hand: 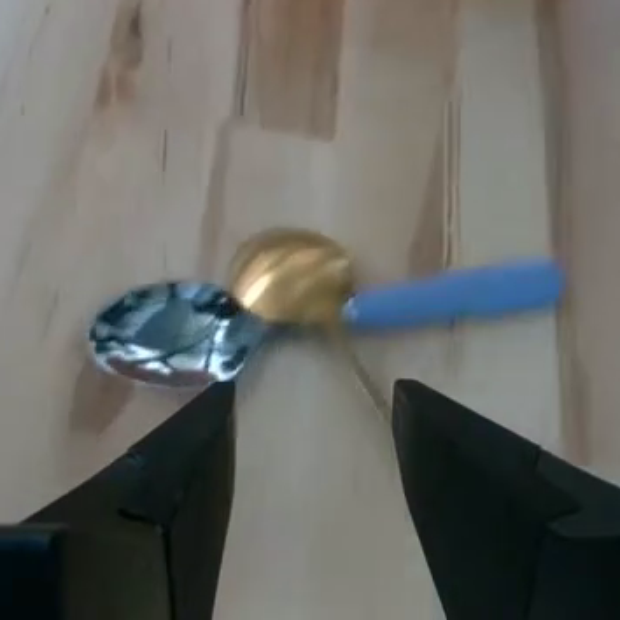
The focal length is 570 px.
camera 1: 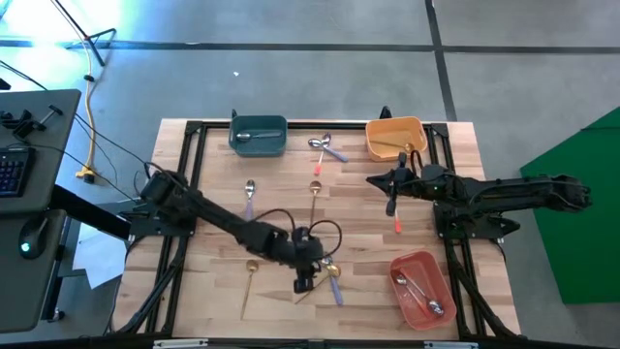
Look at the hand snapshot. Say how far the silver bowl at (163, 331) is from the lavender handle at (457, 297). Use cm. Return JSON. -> {"estimate_cm": 9.6}
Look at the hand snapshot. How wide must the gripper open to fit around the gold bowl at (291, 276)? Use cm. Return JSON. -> {"estimate_cm": 3.8}
